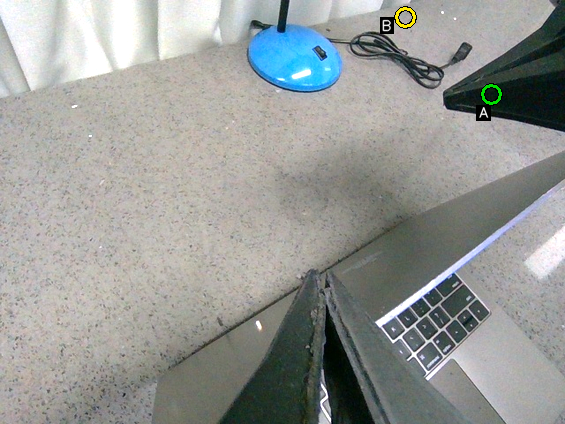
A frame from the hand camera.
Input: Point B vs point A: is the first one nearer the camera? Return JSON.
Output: {"estimate": false}
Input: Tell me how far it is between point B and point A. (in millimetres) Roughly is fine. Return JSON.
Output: {"estimate_mm": 617}
